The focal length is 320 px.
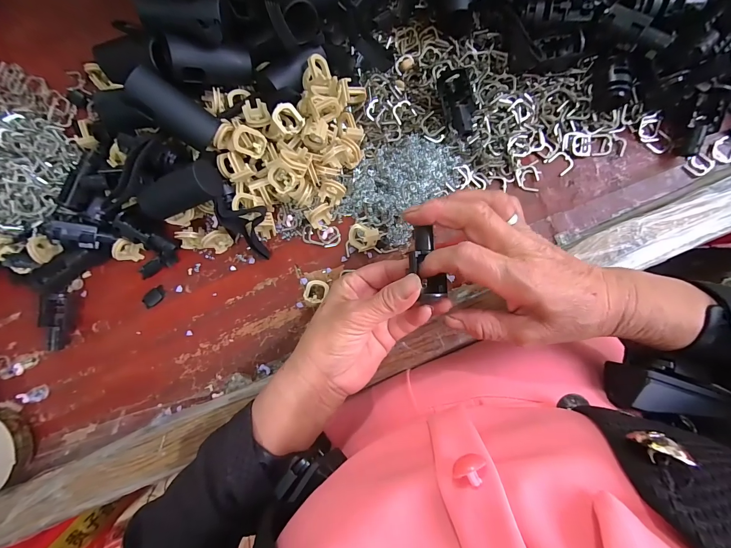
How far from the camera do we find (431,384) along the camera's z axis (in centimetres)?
24.8

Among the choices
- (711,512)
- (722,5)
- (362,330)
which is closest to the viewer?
(711,512)

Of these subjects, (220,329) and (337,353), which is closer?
(337,353)

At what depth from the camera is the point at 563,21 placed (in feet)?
0.856

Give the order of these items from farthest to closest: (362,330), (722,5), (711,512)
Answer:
(722,5) > (362,330) > (711,512)

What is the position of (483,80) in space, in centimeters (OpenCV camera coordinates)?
(10.6, -17.3, 28.9)

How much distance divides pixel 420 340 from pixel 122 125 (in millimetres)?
308

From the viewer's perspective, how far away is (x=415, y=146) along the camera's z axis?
285mm

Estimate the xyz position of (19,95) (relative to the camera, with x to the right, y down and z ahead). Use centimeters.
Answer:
(-35.0, -18.0, 32.7)

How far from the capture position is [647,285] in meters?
0.200

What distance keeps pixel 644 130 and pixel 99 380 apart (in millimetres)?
555

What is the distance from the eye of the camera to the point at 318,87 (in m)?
0.278

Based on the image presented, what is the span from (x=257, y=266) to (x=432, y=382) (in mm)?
189

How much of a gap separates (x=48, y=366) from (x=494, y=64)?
0.514 m

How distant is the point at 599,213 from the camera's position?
29.0cm

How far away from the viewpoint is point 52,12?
0.335 metres

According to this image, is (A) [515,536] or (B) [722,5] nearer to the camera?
(A) [515,536]

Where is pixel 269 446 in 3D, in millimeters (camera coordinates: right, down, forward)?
(-64, 114, 214)

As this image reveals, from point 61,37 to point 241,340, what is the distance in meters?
0.365

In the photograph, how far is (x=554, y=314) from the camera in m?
0.192

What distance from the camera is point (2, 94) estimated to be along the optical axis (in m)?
0.328

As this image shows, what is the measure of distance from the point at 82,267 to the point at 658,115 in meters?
0.548

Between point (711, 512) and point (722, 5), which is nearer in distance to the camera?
point (711, 512)
